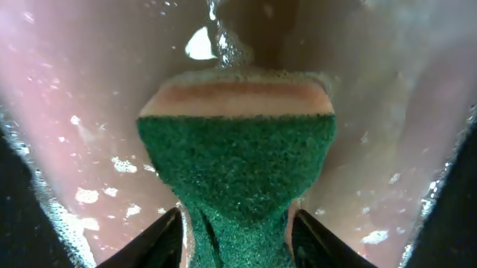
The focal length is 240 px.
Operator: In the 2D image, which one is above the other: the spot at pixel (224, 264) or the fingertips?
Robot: The fingertips.
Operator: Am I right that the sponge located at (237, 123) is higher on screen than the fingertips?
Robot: Yes.
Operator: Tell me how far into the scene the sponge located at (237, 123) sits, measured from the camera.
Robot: 0.07 meters.
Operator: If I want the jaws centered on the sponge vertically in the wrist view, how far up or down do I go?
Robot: Up: 0.05 meters.
